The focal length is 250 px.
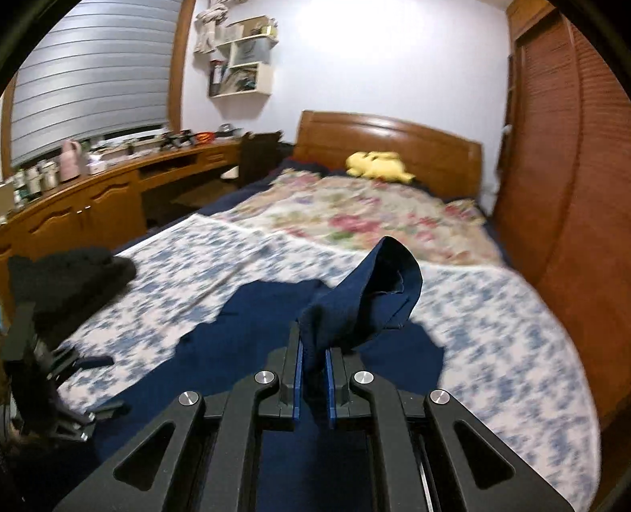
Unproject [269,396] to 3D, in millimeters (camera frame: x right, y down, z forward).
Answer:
(-15, 46, 71)

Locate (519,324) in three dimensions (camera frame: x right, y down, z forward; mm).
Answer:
(513, 164, 447)

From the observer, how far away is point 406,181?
1514 mm

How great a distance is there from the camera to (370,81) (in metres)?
1.529

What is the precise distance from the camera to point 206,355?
0.396m

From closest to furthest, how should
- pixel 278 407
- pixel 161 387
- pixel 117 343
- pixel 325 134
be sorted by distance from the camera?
1. pixel 278 407
2. pixel 161 387
3. pixel 117 343
4. pixel 325 134

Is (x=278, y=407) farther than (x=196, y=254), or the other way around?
(x=196, y=254)

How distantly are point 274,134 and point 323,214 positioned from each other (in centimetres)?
84.4

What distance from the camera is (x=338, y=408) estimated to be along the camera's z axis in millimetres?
67

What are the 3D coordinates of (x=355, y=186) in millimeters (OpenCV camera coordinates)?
(254, -442, 1507)

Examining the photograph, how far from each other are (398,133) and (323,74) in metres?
0.785

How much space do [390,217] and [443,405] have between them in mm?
1188

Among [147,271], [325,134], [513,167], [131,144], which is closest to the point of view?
[147,271]

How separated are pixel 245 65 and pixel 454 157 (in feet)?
5.946

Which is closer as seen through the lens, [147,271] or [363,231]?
[147,271]

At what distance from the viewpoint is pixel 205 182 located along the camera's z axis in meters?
1.700

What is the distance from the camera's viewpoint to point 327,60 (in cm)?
153.6

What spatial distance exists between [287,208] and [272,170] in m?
0.760

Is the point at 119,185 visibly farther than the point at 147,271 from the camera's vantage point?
Yes

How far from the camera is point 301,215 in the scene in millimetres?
1080

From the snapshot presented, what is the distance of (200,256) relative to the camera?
2.356ft

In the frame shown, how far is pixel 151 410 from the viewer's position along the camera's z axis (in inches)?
10.50

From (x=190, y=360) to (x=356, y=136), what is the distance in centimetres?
179.3
